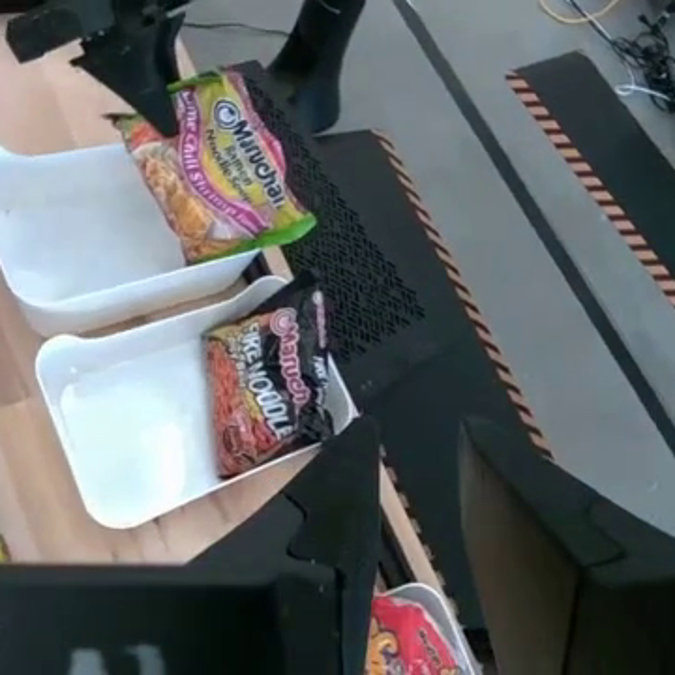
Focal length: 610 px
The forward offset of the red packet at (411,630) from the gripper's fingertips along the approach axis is 21.0 cm.
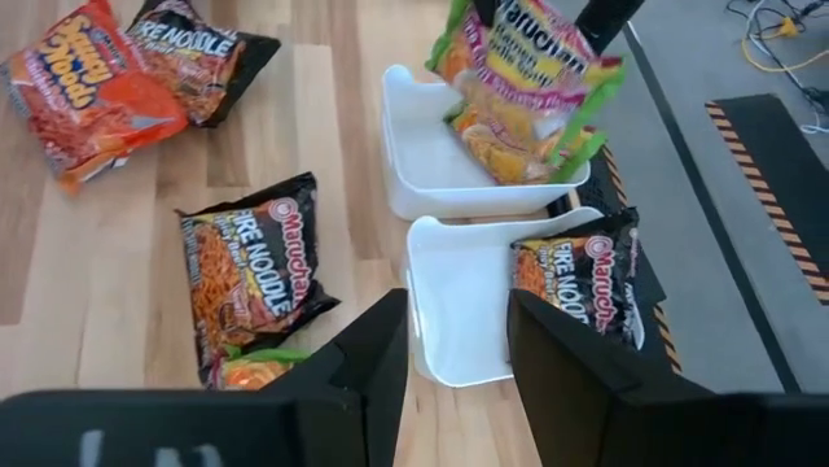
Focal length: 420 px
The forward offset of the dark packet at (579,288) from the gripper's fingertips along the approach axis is 23.2 cm.
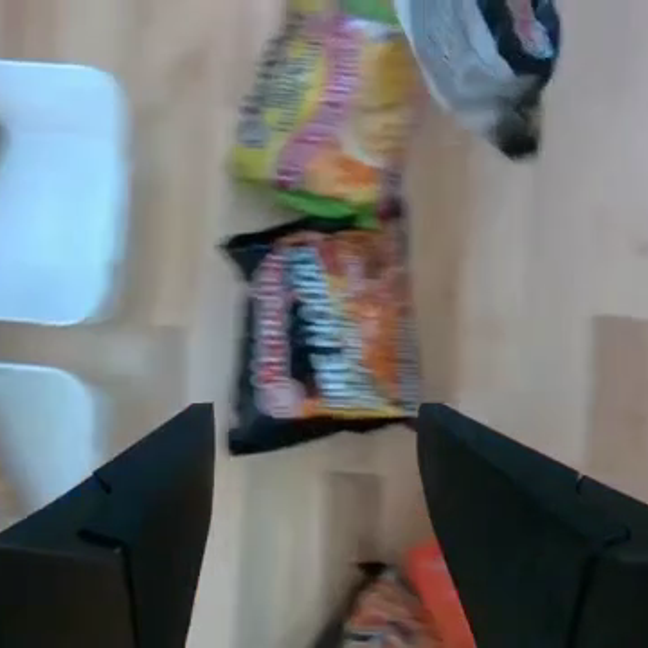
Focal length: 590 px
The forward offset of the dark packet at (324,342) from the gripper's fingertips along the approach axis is 22.0 cm.
